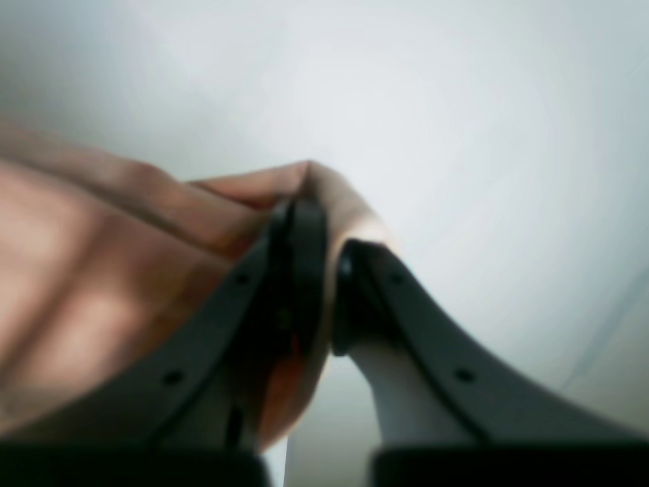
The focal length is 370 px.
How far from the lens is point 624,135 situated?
1.493ft

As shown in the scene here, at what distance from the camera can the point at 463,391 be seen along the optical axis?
5.5cm

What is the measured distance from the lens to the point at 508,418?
51 millimetres

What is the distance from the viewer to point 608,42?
40.6 cm

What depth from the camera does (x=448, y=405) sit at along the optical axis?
0.176 feet
